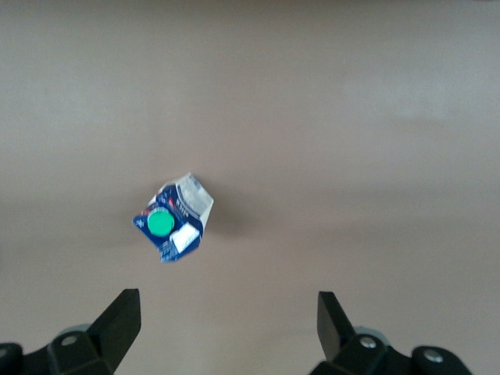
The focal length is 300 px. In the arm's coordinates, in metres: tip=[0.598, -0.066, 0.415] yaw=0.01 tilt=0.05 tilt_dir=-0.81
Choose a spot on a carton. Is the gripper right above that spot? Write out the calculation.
Carton: at (173, 217)
Where the gripper would land: (236, 187)
Error right in the image: about -0.079 m
Error up in the image: about -0.010 m
Image right, in the arm's axes = (cos(yaw), sin(yaw)) = (cos(0.01), sin(0.01)) = (1.000, 0.010)
Image up, in the arm's axes = (-sin(yaw), cos(yaw)) = (-0.010, 1.000)
Move = error right * image right + error up * image up = -0.079 * (1.000, 0.010) + (-0.010) * (-0.010, 1.000) = (-0.079, -0.011) m
New position = tip + move = (0.598, -0.066) + (-0.079, -0.011) = (0.519, -0.077) m
Distance to move = sqrt((-0.079)^2 + (-0.011)^2) = 0.080 m
Lined up (within 0.02 m)? 0.080 >= 0.02, so no
